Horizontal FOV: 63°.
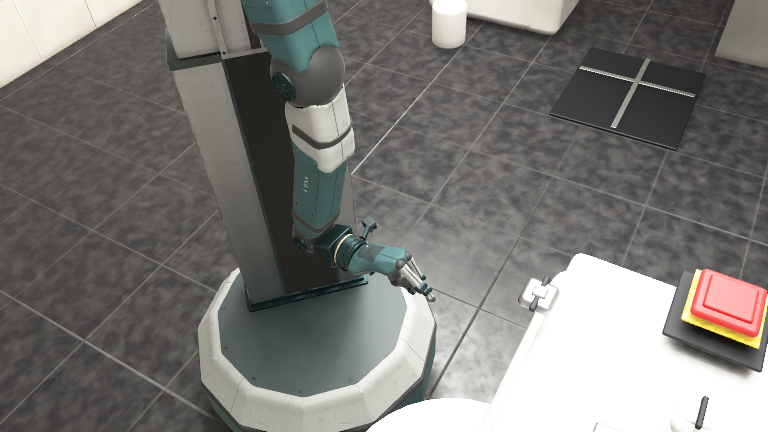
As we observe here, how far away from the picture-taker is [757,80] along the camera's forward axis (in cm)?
238.2

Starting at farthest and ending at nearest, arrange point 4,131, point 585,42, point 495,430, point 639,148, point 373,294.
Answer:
point 585,42, point 4,131, point 639,148, point 373,294, point 495,430

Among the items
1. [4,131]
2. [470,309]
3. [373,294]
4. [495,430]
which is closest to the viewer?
[495,430]

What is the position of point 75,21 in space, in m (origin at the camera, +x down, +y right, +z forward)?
(-0.862, -1.367, 2.783)

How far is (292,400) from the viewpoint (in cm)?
129.3

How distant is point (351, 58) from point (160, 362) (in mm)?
1488

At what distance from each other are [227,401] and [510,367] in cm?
76.0

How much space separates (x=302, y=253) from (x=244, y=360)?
0.863ft

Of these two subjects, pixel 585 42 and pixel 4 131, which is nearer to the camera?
pixel 4 131

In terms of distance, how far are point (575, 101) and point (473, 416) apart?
5.104 ft

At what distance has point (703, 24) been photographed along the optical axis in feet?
8.757

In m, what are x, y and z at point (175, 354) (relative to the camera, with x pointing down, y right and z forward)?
(0.369, -0.556, 1.675)

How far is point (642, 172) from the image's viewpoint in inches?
81.41

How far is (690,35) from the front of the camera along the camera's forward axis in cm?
261.6

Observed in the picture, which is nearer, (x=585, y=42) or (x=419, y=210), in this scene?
(x=419, y=210)

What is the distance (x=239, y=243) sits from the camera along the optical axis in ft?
4.249

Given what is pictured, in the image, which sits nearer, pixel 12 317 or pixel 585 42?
pixel 12 317

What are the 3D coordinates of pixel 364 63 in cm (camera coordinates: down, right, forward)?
(-62.8, -8.0, 258.7)

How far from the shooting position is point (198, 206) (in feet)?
6.748

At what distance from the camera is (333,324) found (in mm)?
1413

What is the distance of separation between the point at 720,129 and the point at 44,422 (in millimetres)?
2270

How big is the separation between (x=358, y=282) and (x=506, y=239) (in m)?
0.603

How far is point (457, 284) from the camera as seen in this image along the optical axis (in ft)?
5.871
